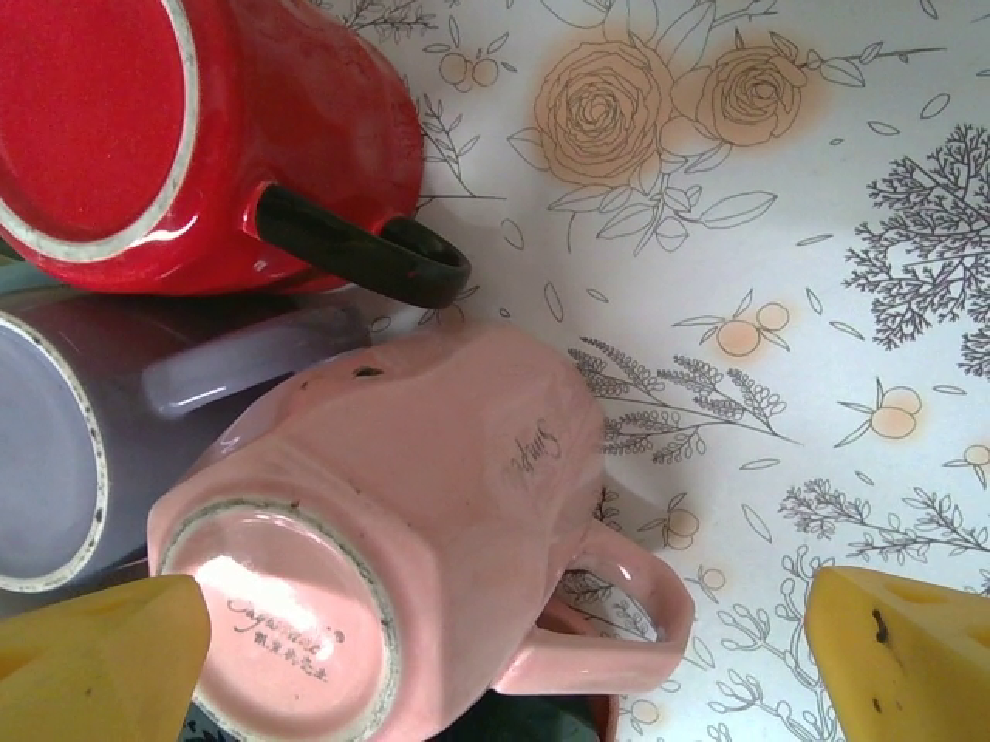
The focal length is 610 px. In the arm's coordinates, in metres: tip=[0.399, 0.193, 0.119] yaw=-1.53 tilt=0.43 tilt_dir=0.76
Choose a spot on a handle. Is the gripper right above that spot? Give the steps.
Handle: pixel (407, 263)
Where the gripper would land: (538, 547)
Offset right in the image ≈ -0.040 m
Offset up in the image ≈ 0.056 m
Image right, in the arm's axes = (cos(yaw), sin(yaw)) = (cos(-1.53), sin(-1.53)) = (0.041, -0.999)
Image up, in the arm's axes = (-sin(yaw), cos(yaw)) = (0.999, 0.041)
Move = offset right × image right + offset up × image up = -0.040 × (0.041, -0.999) + 0.056 × (0.999, 0.041) = (0.054, 0.042) m
New position = tip + move = (0.399, 0.193) + (0.054, 0.042) = (0.453, 0.235) m
Distance to move = √(0.054² + 0.042²) = 0.068 m
Lined up (within 0.02 m)? 0.068 ≥ 0.02, so no
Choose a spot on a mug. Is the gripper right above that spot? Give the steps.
Mug: pixel (379, 532)
Where the gripper would land: (538, 547)
Offset right in the image ≈ -0.019 m
Offset up in the image ≈ 0.012 m
Image right, in the arm's axes = (cos(yaw), sin(yaw)) = (cos(-1.53), sin(-1.53)) = (0.041, -0.999)
Image up, in the arm's axes = (-sin(yaw), cos(yaw)) = (0.999, 0.041)
Move = offset right × image right + offset up × image up = -0.019 × (0.041, -0.999) + 0.012 × (0.999, 0.041) = (0.011, 0.019) m
New position = tip + move = (0.399, 0.193) + (0.011, 0.019) = (0.410, 0.212) m
Distance to move = √(0.011² + 0.019²) = 0.022 m
Lined up (within 0.02 m)? 0.022 ≥ 0.02, so no
